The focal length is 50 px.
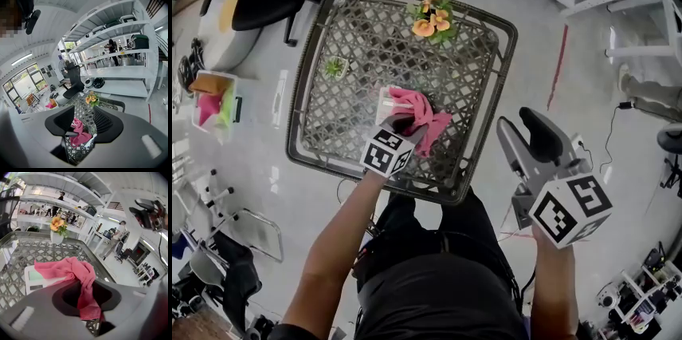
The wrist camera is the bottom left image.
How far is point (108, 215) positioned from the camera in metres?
3.667

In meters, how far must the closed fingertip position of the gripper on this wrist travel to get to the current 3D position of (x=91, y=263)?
0.174

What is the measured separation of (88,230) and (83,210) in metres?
0.704

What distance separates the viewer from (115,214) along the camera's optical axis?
2765 millimetres

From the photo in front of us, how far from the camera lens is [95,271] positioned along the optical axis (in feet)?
0.788

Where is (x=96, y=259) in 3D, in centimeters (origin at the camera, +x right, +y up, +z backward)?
(8.1, -2.3, -31.9)

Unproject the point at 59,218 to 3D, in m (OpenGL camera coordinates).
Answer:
(-0.106, 0.162, -0.173)

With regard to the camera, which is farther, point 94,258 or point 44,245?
point 94,258

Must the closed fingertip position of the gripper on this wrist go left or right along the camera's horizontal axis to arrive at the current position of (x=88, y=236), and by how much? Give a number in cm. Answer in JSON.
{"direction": "right", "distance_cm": 11.5}

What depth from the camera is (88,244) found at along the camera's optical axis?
208.1 cm

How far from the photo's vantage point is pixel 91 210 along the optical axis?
819 millimetres

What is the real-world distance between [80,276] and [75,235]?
77.75 inches

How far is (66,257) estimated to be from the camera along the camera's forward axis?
0.779 ft

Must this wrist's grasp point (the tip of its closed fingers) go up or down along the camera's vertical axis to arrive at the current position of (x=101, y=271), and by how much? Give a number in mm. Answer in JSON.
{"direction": "down", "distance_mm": 35}

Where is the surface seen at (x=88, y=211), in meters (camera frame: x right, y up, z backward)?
(0.099, 0.918, -0.815)

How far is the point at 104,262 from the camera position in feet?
6.060

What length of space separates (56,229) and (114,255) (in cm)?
365.6

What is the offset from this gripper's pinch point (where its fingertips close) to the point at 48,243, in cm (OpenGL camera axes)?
(-21.4, 12.4, -13.7)

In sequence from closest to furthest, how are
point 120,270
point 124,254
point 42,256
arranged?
point 42,256
point 120,270
point 124,254

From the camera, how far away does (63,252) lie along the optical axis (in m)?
0.253

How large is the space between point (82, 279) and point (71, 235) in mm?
1973

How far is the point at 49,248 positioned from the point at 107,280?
0.336m

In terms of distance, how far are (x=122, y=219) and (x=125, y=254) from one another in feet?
9.528

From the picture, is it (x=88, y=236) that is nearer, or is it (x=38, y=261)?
(x=38, y=261)

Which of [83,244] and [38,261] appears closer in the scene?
[38,261]

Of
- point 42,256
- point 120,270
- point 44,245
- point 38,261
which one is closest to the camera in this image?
point 38,261

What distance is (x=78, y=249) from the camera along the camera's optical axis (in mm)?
336
